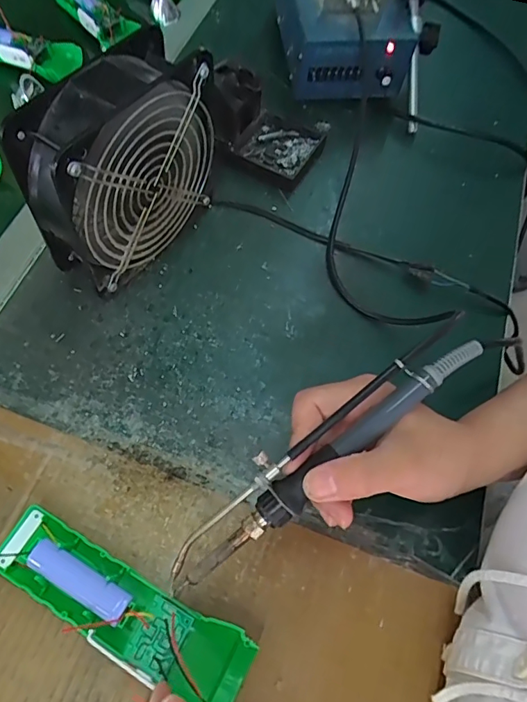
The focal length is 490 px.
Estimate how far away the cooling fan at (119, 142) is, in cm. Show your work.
Opposite edges: (16, 182), (212, 56)
Actual span across the line of sight ~ 16.8 cm
Span in pixels = sqrt((212 - 16)**2 + (182 - 56)**2) = 233 px
Distance from the camera = focal length * actual span / span in pixels = 490 * 16.8 / 233 = 35.3 cm
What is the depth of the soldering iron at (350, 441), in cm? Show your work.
Opposite edges: (175, 597), (469, 341)
Actual span across the line of sight ~ 20.7 cm
Span in pixels = sqrt((469 - 175)**2 + (597 - 341)**2) = 390 px
Distance from the camera = focal length * actual span / span in pixels = 490 * 20.7 / 390 = 26.0 cm
